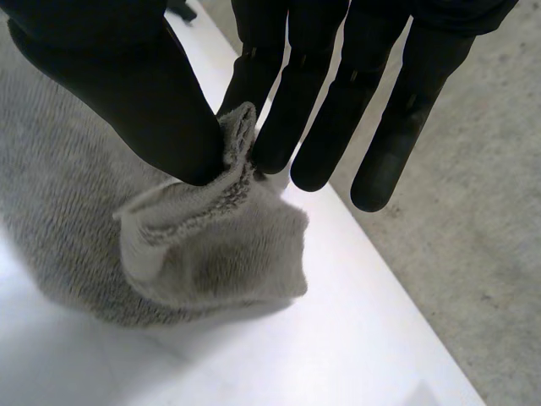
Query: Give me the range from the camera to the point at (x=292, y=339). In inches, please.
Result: around 11.9 inches
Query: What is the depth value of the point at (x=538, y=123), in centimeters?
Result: around 50.4 centimeters
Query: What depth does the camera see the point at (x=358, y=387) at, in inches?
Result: around 13.0 inches
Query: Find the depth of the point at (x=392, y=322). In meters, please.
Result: around 0.484 meters
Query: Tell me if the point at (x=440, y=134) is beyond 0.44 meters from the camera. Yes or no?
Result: yes
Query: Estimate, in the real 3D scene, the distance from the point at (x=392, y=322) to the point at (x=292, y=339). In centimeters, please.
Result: around 24.9 centimeters
